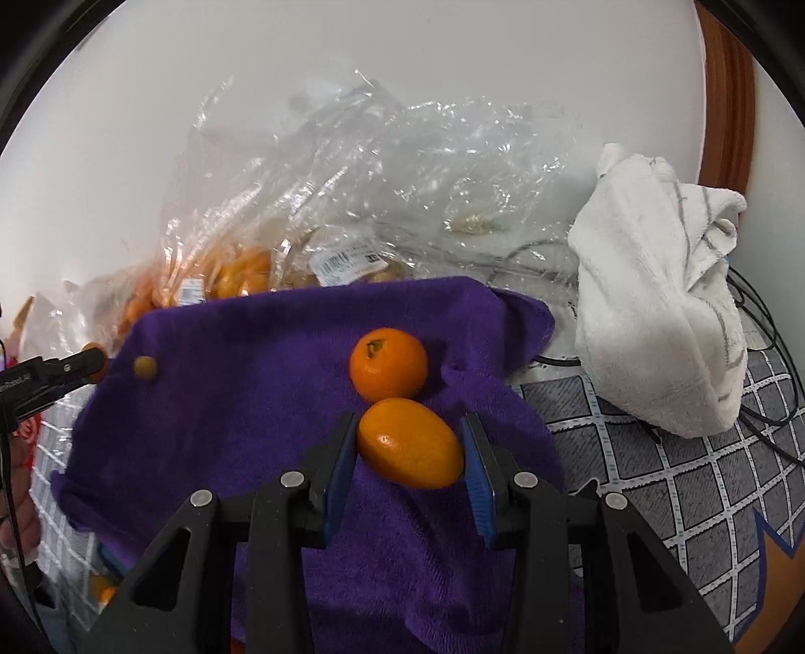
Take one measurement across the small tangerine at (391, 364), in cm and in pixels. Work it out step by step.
Physical size ≈ 4.2 cm
Edges: (348, 369), (428, 360)
Apparent size = √((428 − 348)² + (369 − 360)²) = 81 px
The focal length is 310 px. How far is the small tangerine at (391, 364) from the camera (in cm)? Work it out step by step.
Distance from the camera = focal length × physical size ÷ apparent size = 310 × 4.2 ÷ 81 = 16.1 cm
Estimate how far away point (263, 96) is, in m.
0.213
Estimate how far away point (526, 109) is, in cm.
22.7
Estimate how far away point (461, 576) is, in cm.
9.9
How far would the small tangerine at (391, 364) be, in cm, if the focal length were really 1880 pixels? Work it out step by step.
Distance from the camera = focal length × physical size ÷ apparent size = 1880 × 4.2 ÷ 81 = 97.5 cm
